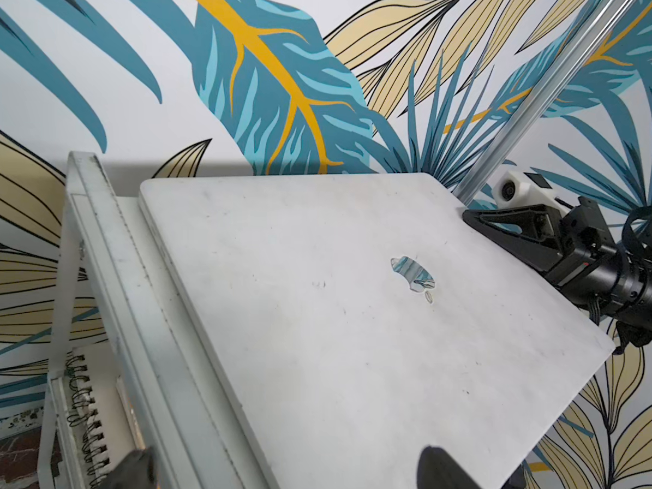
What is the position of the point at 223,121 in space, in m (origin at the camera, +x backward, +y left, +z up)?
(-0.336, 0.096, 0.107)

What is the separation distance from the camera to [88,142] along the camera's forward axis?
263mm

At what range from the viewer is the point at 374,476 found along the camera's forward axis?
0.469 ft

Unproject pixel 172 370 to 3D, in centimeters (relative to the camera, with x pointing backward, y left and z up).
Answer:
(-13.9, 6.2, -4.7)

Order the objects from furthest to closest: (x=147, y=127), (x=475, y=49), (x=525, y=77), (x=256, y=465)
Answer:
1. (x=525, y=77)
2. (x=475, y=49)
3. (x=147, y=127)
4. (x=256, y=465)

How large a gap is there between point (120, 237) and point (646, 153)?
796 mm

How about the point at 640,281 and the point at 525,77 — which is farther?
the point at 525,77

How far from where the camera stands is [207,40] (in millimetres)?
279

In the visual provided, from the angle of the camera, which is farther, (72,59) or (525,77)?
(525,77)

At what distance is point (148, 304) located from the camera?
15.5cm

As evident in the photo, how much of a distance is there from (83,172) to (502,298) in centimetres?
29.1

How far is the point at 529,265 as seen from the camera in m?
0.350

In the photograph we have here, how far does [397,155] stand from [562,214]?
0.262m

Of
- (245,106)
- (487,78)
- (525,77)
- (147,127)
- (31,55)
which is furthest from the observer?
(525,77)

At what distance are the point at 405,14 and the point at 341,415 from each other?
394mm

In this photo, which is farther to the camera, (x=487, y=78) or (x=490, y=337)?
(x=487, y=78)

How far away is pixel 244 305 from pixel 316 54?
27.4cm

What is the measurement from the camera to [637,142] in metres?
0.668

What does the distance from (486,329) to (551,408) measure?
5.2cm

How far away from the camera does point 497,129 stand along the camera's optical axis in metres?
0.758

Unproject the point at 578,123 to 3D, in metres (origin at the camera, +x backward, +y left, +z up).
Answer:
(-0.715, -0.442, 0.200)

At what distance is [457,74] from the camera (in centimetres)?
54.9

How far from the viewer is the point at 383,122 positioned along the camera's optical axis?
50.6 cm
